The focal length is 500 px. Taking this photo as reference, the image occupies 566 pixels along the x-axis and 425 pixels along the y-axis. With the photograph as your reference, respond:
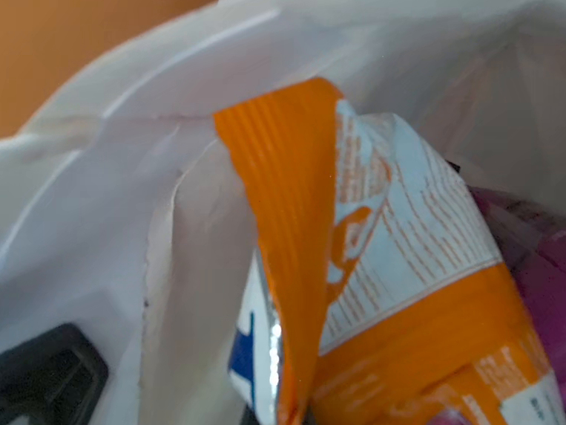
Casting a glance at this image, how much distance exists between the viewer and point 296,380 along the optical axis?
7.6cm

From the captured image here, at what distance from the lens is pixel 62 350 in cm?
10.7

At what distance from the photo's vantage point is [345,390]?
0.092 m

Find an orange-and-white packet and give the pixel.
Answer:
(400, 315)

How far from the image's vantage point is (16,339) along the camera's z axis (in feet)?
0.341
